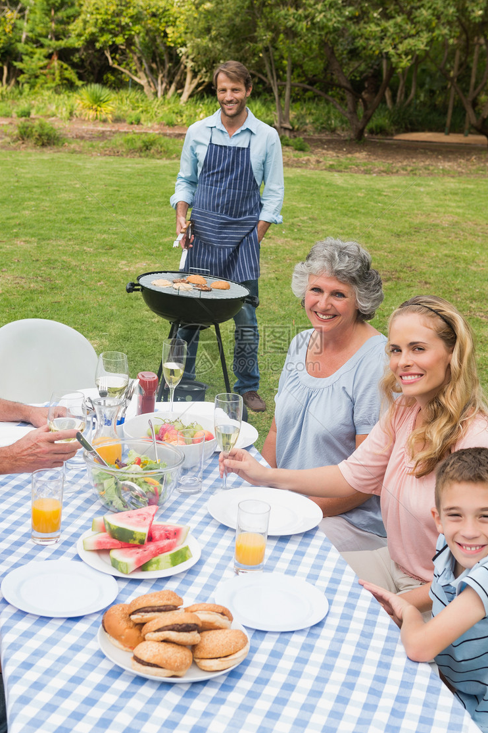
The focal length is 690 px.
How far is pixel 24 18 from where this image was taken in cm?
1795

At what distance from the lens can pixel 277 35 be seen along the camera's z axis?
47.4 ft

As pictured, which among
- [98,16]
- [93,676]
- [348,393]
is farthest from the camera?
[98,16]

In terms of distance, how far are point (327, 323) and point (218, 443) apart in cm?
88

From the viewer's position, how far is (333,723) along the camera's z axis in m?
1.29

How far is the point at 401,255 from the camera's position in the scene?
9.10 m

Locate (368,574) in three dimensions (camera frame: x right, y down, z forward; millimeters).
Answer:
(423, 704, 2357)

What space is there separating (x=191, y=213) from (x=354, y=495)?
310 cm

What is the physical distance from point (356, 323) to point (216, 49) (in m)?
13.0

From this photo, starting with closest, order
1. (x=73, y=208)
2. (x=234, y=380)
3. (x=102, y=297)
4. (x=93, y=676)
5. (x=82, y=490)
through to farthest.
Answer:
(x=93, y=676) → (x=82, y=490) → (x=234, y=380) → (x=102, y=297) → (x=73, y=208)

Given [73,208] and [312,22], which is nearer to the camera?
[73,208]

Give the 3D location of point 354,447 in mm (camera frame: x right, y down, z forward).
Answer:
(456, 333, 2862)

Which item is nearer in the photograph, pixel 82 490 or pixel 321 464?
pixel 82 490

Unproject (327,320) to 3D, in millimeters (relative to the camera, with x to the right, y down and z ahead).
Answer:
(345, -190, 2856)

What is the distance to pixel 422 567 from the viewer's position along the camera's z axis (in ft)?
7.47

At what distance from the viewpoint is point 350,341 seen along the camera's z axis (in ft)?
9.53

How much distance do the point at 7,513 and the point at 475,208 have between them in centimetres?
1082

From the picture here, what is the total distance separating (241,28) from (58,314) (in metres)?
10.1

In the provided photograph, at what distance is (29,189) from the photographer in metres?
10.2

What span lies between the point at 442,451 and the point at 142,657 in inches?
46.4

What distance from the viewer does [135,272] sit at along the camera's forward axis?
25.9 ft

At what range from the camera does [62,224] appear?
9.18 m

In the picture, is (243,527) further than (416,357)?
No
